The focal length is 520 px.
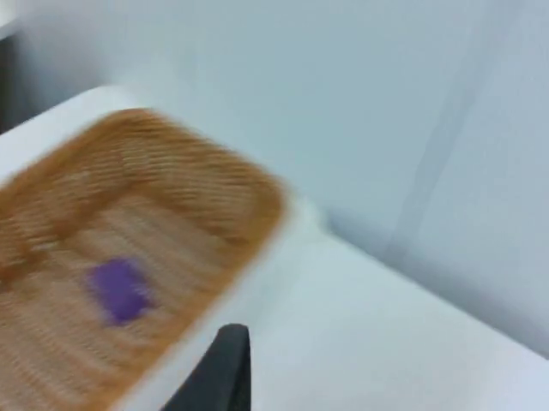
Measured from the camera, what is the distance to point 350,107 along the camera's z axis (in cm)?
59.5

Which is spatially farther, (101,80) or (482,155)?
(101,80)

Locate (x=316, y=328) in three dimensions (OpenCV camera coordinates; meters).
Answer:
(0.051, 0.130, 0.626)

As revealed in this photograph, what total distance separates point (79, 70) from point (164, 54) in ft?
0.841

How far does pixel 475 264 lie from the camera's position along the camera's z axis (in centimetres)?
63.1

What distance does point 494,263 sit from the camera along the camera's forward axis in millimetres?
611

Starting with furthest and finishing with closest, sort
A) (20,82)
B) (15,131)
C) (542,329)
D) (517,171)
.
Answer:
(20,82) > (15,131) > (542,329) > (517,171)

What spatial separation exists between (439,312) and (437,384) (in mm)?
98

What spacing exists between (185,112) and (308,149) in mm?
223

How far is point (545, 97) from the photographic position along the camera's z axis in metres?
0.453

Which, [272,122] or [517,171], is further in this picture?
[272,122]

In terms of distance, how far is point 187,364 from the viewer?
1.919 ft

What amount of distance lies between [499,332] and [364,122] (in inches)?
11.87

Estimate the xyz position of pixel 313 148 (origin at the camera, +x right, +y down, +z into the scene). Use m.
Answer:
(0.052, -0.093, 0.675)

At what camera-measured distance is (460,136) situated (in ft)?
1.743

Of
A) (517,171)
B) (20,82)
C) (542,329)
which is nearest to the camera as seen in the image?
(517,171)

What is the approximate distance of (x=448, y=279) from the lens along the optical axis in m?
0.679

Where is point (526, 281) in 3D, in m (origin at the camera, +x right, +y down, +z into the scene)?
(0.287, 0.069, 0.600)

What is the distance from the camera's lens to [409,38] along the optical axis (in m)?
0.498

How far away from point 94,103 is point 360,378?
650 millimetres

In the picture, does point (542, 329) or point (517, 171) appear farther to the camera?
point (542, 329)

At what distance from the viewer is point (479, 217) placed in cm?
58.2

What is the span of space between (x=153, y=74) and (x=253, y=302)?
37.8 cm
